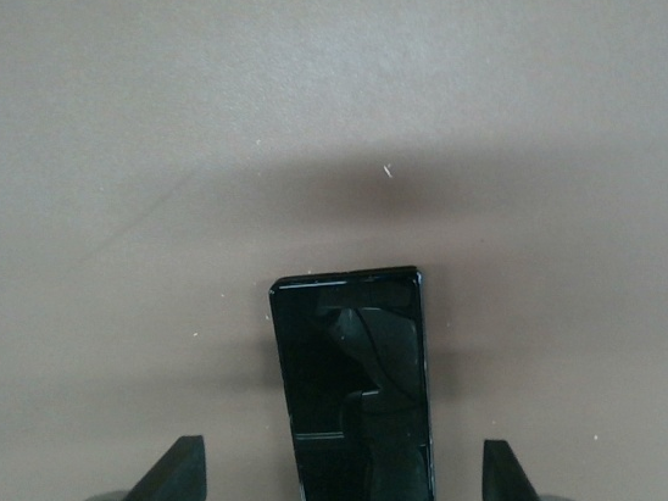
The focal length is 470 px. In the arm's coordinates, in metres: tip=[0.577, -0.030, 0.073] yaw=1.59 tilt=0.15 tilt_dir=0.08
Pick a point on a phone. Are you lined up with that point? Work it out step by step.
Phone: at (350, 330)
Going straight down, the gripper lands at: (354, 366)
Error right in the picture ≈ -0.002 m
Error up in the picture ≈ 0.019 m
Picture right, in the arm's axes = (cos(yaw), sin(yaw)) = (cos(1.59), sin(1.59)) = (-0.019, 1.000)
Picture up, in the arm's axes = (-sin(yaw), cos(yaw)) = (-1.000, -0.019)
Move = error right × picture right + error up × picture up = -0.002 × (-0.019, 1.000) + 0.019 × (-1.000, -0.019) = (-0.019, -0.002) m
New position = tip + move = (0.577, -0.030) + (-0.019, -0.002) = (0.558, -0.032) m
Length of the move = √((-0.019)² + (-0.002)²) = 0.019 m
Lined up (within 0.02 m)? 0.019 < 0.02, so yes
